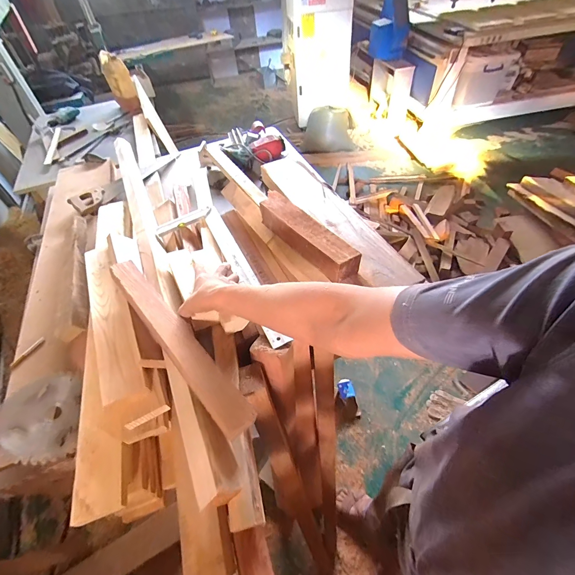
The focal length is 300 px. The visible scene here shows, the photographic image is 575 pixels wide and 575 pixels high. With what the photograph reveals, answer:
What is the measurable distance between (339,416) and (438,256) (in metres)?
1.202

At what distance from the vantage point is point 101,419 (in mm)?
528

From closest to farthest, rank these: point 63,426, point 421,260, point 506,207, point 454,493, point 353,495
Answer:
1. point 454,493
2. point 63,426
3. point 353,495
4. point 421,260
5. point 506,207

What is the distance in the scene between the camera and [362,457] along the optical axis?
129.7 centimetres

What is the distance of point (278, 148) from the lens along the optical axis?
126.5cm

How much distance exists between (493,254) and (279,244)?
1.837 metres

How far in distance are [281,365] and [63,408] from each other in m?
0.434

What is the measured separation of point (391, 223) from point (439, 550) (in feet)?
6.894

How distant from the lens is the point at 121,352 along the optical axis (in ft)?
1.810

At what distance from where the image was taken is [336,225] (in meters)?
0.748

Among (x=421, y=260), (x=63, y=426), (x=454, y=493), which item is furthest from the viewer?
(x=421, y=260)

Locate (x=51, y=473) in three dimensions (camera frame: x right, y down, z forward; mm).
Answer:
(-474, 374, 609)

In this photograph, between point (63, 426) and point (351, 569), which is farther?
point (351, 569)

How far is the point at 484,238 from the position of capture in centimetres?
211.0

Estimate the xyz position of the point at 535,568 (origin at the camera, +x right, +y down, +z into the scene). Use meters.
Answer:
(0.162, 0.183, 0.198)

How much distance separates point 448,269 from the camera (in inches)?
74.04

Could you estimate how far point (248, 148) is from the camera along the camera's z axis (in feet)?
4.029

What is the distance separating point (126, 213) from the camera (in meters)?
0.927

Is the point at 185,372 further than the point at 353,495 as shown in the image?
No

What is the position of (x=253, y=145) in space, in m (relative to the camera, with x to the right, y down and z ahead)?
(-0.142, -0.597, 1.279)

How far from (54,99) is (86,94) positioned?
216 mm

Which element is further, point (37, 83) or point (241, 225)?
point (37, 83)

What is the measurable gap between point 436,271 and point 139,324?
182.6cm
